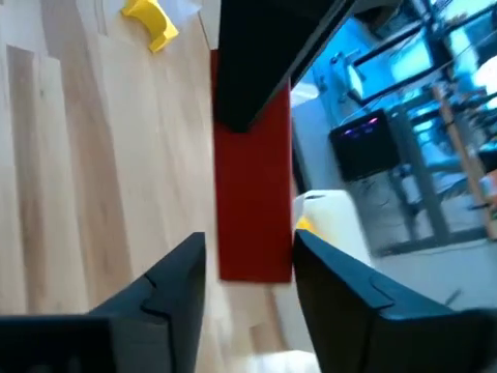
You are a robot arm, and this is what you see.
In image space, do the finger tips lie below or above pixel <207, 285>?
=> above
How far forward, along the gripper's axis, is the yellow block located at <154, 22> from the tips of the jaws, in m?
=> roughly 0.358 meters
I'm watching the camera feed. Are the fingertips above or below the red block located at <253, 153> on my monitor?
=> below
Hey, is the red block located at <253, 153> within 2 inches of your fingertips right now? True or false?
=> true
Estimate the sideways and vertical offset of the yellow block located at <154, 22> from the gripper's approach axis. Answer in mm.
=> 92 millimeters to the left, then 101 millimeters up
